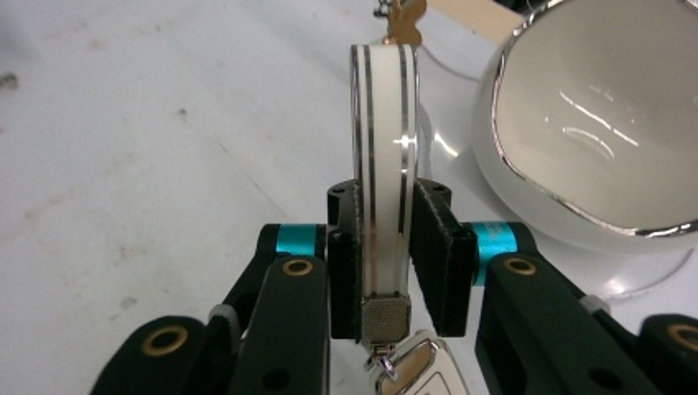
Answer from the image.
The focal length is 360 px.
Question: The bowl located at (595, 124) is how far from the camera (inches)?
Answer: Looks like 8.6 inches.

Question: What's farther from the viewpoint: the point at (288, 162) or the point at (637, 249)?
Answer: The point at (288, 162) sits farther back.

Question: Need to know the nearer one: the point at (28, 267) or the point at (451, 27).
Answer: The point at (28, 267), it seems.

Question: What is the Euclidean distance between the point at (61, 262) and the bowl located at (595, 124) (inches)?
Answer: roughly 13.2 inches

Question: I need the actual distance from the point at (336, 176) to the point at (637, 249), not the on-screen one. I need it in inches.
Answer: Around 6.5 inches, point to point.

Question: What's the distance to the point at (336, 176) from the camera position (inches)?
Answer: 9.6 inches.

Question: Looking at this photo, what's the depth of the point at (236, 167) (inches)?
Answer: Approximately 9.8 inches.

